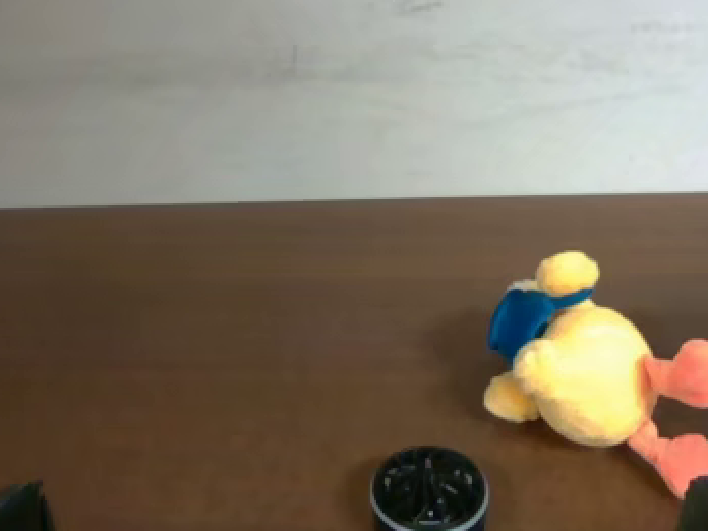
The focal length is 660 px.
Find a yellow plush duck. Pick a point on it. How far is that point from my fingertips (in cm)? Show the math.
Where the fingertips would meet: pixel (364, 516), depth: about 9.5 cm
Yellow plush duck: pixel (586, 379), depth: about 30.5 cm
Forward = object depth - fingertip depth = 30.5 - 9.5 = 21.0 cm
Right of the fingertips: about 10.1 cm
Down from the fingertips: about 1.1 cm
Total distance = sqrt(forward^2 + right^2 + down^2) = sqrt(21.0^2 + 10.1^2 + 1.1^2) = 23.3 cm
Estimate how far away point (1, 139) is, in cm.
63.8
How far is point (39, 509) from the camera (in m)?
0.093
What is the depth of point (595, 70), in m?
0.551
